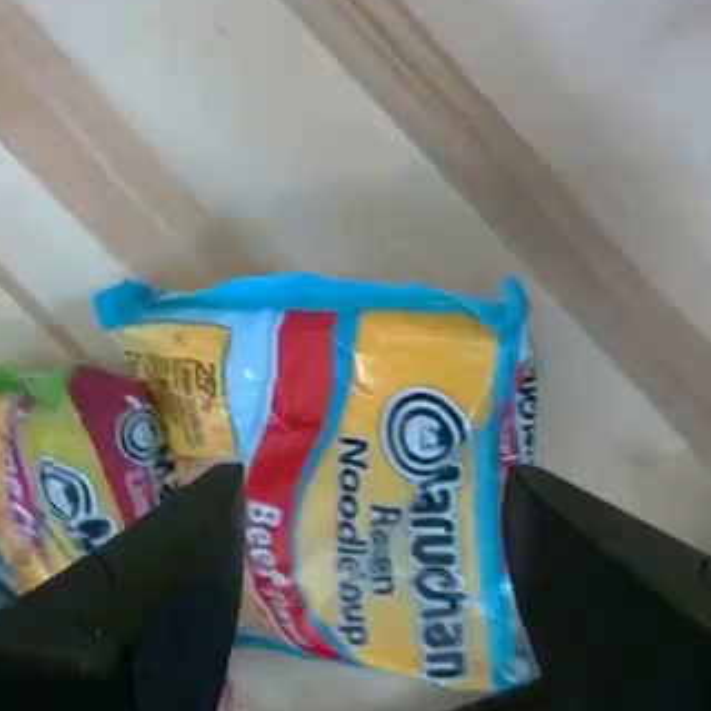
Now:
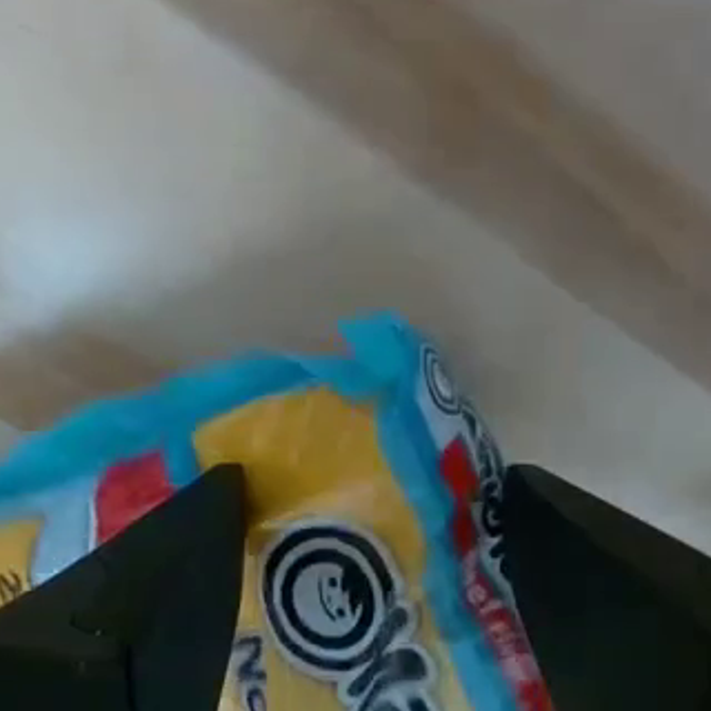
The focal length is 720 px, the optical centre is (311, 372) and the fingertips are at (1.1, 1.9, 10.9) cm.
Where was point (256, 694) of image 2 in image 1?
[349, 473]
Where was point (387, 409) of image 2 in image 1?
[505, 339]
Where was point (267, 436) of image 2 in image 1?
[418, 332]
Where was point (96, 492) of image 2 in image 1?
[278, 328]
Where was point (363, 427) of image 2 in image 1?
[486, 345]
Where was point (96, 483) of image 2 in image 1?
[279, 320]
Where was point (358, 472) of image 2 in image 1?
[471, 369]
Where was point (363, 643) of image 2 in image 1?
[436, 463]
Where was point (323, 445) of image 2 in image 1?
[455, 348]
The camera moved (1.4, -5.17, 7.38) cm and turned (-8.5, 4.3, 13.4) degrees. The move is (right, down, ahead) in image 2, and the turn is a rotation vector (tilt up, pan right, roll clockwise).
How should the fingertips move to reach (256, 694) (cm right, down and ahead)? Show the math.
Match in image 1: (349, 473)
Lens distortion: small
Without the rotation = (349, 473) rotated by (8.5, -4.3, -13.4) degrees = (305, 361)
Parallax in y = 361 - 694 = -333 px
Pixels from centre = 361 - 372 = -11 px
Depth = (focal length · move down - pixels from centre · move ahead) / parallax = (720 · (-5.17) - (-11) · 7.38) / (-333) = (-3722.4 - (-81.18)) / (-333) = -3641.22 / (-333) = 10.9 cm
Right of the camera = (x - centre x) · depth / focal length = (256 - 311) · 10.9 / 720 = -0.8 cm
Down from the camera = (y - centre y) · depth / focal length = (694 - 372) · 10.9 / 720 = 4.9 cm
Offset = (right, down, depth) - fingertips = (-0.8, 4.9, 10.9) - (1.1, 1.9, 10.9) = (-1.9, 3.0, 0.0) cm
Would closing now pinch that exact spot? no
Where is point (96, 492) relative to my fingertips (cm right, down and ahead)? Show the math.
Match in image 1: (278, 328)
Lens distortion: small
Without the rotation = (278, 328) rotated by (8.5, -4.3, -13.4) degrees = (201, 235)
Parallax in y = 235 - 492 = -257 px
Pixels from centre = 235 - 372 = -137 px
Depth = (focal length · move down - pixels from centre · move ahead) / parallax = (720 · (-5.17) - (-137) · 7.38) / (-257) = (-3722.4 - (-1011.06)) / (-257) = -2711.34 / (-257) = 10.5 cm
Right of the camera = (x - centre x) · depth / focal length = (96 - 311) · 10.5 / 720 = -3.1 cm
Down from the camera = (y - centre y) · depth / focal length = (492 - 372) · 10.5 / 720 = 1.8 cm
Offset = (right, down, depth) - fingertips = (-3.1, 1.8, 10.5) - (1.1, 1.9, 10.9) = (-4.2, -0.1, -0.4) cm
Would closing now pinch that exact spot? maybe
